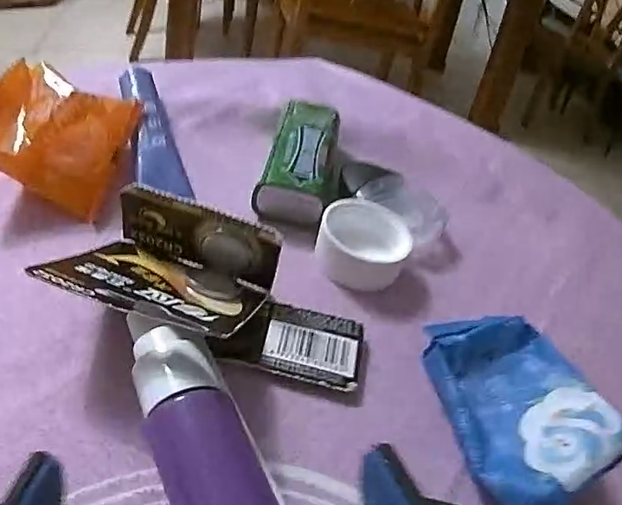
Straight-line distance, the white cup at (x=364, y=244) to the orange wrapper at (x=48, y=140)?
About 5.3 inches
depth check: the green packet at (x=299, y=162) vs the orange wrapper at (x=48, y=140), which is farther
The green packet
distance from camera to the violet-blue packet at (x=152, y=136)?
About 9.3 inches
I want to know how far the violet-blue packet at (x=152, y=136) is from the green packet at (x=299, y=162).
About 2.7 inches
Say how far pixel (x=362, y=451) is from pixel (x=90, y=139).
About 6.4 inches
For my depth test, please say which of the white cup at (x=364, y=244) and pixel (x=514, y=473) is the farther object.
The white cup at (x=364, y=244)
